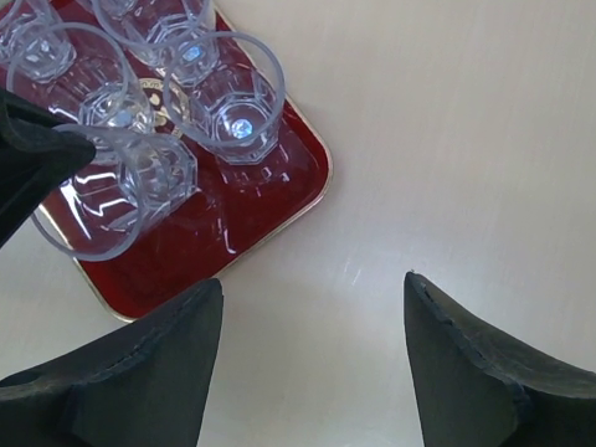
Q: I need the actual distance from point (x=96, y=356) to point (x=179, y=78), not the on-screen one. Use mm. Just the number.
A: 267
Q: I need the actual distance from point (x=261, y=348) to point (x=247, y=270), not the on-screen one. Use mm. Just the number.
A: 49
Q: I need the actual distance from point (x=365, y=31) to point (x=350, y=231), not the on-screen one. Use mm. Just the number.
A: 139
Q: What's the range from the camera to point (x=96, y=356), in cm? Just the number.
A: 8.8
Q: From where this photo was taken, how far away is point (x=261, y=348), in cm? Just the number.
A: 30.7
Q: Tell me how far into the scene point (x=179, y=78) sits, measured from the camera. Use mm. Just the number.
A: 325
